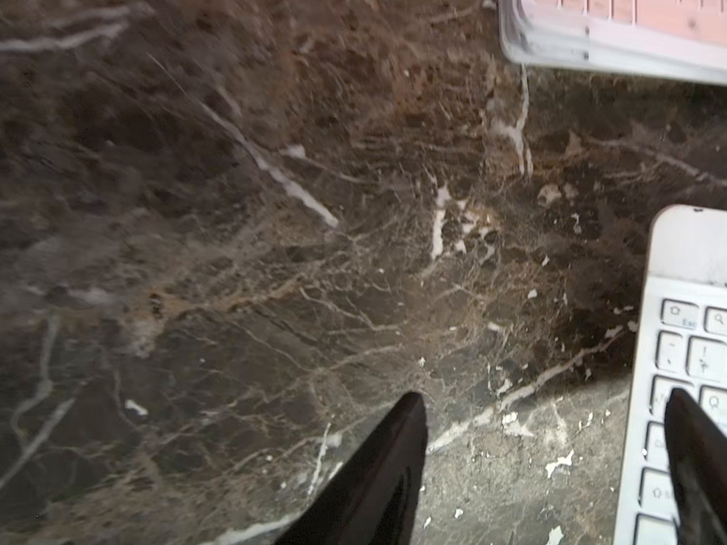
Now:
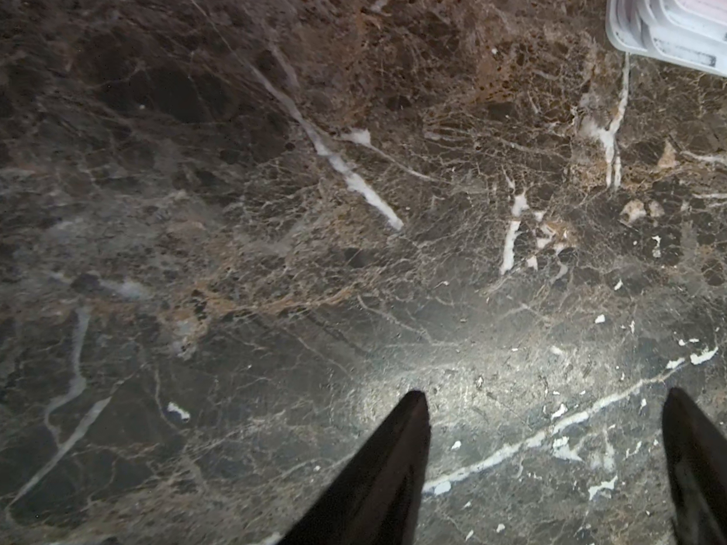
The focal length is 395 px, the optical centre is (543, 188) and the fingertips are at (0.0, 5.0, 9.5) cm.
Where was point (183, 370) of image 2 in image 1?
[141, 367]
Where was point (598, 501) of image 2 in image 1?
[557, 479]
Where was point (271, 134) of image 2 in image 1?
[219, 155]
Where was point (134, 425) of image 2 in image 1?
[94, 424]
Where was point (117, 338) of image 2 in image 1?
[82, 342]
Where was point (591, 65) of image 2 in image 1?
[492, 76]
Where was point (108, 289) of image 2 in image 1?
[76, 298]
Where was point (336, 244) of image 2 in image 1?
[279, 243]
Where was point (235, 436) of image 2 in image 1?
[189, 429]
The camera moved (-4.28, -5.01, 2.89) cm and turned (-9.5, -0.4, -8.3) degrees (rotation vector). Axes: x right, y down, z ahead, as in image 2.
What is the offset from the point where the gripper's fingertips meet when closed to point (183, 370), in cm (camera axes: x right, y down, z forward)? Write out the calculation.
Same point in image 1: (141, 367)
Lens distortion: small
With the camera's turn undone = (141, 367) rotated by (9.5, 0.4, 8.3) degrees = (149, 237)
Shift in y = 237 - 370 = -133 px
Pixels from centre = 237 - 188 = 49 px
Depth = (focal length * move down - pixels from centre * move ahead) / shift = (395 * (-5.01) - 49 * 2.89) / (-133) = (-1978.95 - 141.61) / (-133) = -2120.56 / (-133) = 15.9 cm
Right of the camera: about -14.5 cm
Down from the camera: about 6.9 cm
Offset = (right, down, depth) - fingertips = (-14.5, 6.9, 15.9) - (0.0, 5.0, 9.5) = (-14.5, 1.9, 6.4) cm
Would the fingertips close on that exact spot? no
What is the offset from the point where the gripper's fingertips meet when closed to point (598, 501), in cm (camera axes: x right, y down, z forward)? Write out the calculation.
Same point in image 1: (557, 479)
Lens distortion: small
With the camera's turn undone = (557, 479) rotated by (9.5, 0.4, 8.3) degrees = (525, 388)
Shift in y = 388 - 501 = -113 px
Pixels from centre = 388 - 188 = 200 px
Depth = (focal length * move down - pixels from centre * move ahead) / shift = (395 * (-5.01) - 200 * 2.89) / (-113) = (-1978.95 - 578) / (-113) = -2556.95 / (-113) = 22.6 cm
Right of the camera: about 3.2 cm
Down from the camera: about 16.8 cm
Offset = (right, down, depth) - fingertips = (3.2, 16.8, 22.6) - (0.0, 5.0, 9.5) = (3.2, 11.8, 13.1) cm
Would the fingertips close on that exact spot? no
